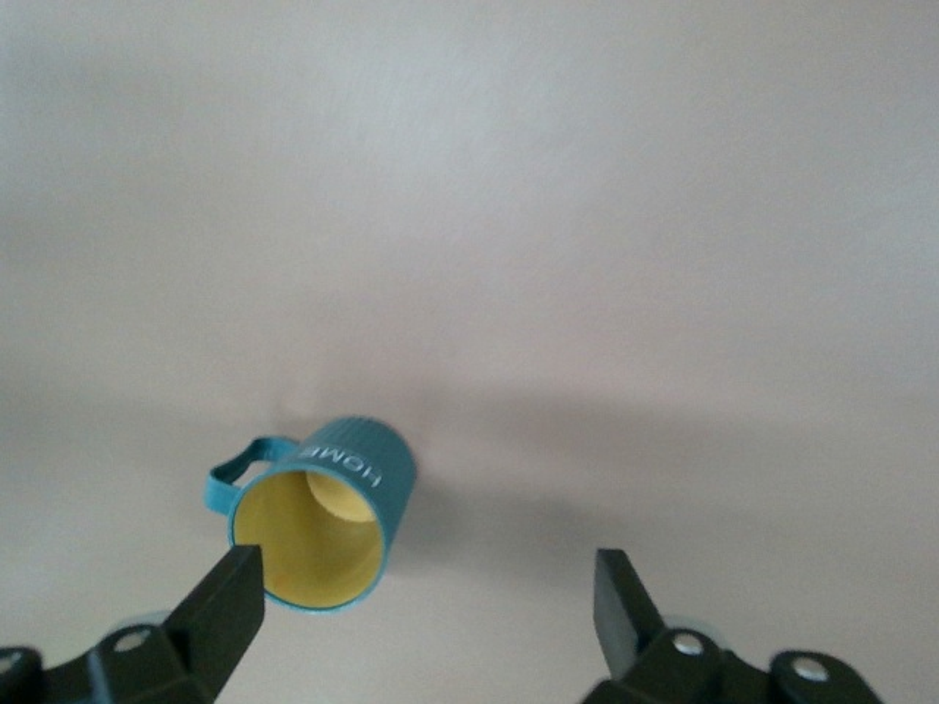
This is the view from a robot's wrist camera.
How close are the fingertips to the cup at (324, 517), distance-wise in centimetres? about 23.3 cm
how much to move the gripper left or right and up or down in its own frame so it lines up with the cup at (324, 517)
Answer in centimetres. 8.5 cm to the left, 7.2 cm down
